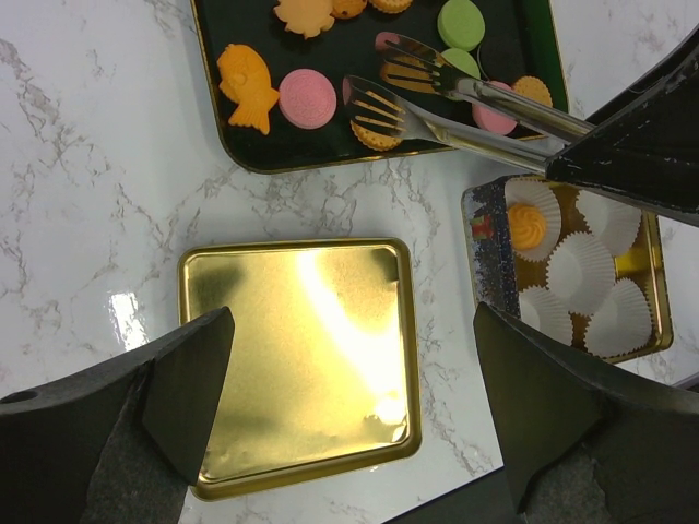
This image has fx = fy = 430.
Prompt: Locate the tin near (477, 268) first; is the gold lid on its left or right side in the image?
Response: left

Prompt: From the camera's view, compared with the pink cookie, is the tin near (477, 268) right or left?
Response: right

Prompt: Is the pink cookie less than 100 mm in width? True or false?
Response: true

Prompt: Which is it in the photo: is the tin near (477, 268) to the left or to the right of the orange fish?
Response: right

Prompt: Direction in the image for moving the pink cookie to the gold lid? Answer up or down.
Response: down

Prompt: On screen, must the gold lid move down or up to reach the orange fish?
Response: up

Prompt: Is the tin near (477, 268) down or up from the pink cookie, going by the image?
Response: down

